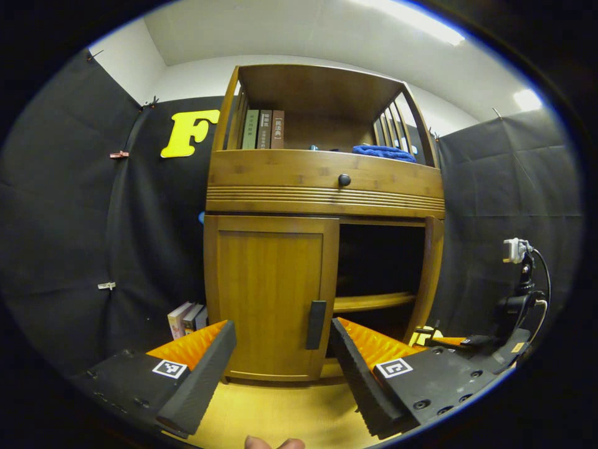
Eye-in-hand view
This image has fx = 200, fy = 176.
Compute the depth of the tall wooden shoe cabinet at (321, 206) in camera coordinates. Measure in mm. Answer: Somewhere near 396 mm.
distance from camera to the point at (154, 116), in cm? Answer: 74 cm or so.
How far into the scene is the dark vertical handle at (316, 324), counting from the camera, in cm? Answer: I'd say 37 cm.
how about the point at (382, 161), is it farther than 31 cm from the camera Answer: Yes
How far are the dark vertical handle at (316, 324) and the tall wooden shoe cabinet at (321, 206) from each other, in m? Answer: approx 0.28 m
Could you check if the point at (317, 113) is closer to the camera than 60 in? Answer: Yes
